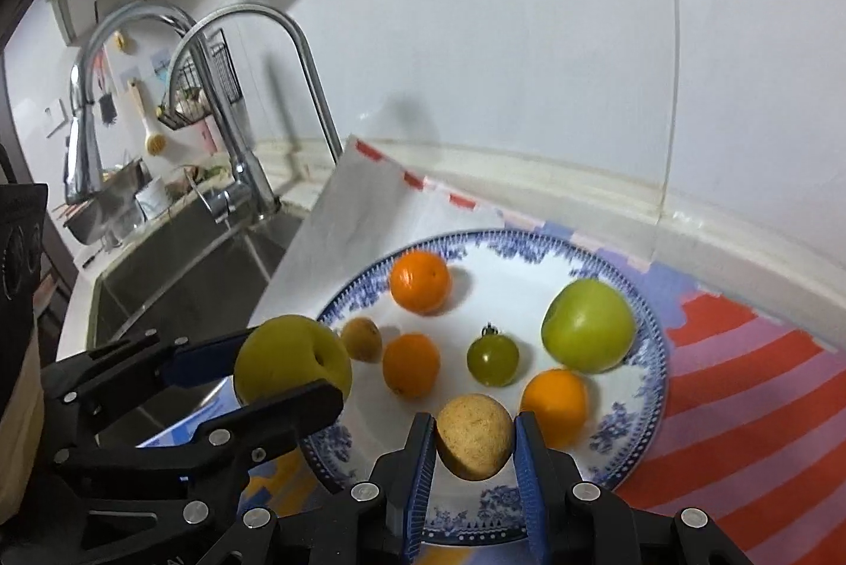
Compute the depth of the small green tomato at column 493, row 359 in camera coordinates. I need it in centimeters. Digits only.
18.3
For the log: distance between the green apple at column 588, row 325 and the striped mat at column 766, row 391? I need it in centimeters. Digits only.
12.5
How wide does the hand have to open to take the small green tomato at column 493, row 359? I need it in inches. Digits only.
1.1
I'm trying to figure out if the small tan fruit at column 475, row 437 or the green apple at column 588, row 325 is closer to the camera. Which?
small tan fruit
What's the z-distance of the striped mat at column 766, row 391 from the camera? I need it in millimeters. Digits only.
163
